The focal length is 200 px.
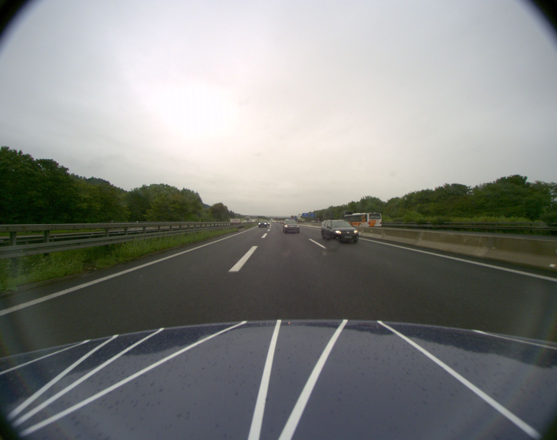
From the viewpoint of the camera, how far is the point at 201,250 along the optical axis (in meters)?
11.6

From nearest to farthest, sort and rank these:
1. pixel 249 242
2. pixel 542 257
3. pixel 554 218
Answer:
1. pixel 542 257
2. pixel 249 242
3. pixel 554 218

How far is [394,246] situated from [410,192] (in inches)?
3173

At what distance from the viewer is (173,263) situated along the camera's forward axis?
8302mm

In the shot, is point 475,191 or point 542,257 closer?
point 542,257

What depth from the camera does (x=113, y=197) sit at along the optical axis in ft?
105

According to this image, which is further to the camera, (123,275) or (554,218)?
(554,218)

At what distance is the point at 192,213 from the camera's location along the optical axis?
2352 inches

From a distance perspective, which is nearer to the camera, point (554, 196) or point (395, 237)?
point (395, 237)

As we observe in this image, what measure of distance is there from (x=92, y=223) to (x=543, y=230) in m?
52.8

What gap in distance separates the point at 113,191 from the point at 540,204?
78.5 metres

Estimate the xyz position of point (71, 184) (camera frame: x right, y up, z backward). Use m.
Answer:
(-27.57, 5.02, -25.85)

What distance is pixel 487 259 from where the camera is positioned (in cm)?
691

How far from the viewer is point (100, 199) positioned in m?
31.1

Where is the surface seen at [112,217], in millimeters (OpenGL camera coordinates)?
(-27987, 700, -32725)

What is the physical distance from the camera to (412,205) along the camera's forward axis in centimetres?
7230

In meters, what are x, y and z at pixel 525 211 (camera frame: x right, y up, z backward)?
(49.75, 2.09, -39.57)

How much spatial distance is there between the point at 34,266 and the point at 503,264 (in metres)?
14.6

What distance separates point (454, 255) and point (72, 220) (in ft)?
136

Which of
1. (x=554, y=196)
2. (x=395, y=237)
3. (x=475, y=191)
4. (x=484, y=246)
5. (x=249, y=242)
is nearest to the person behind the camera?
(x=484, y=246)

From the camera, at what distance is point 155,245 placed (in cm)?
1057

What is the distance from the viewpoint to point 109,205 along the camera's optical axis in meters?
32.3

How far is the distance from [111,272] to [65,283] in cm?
141
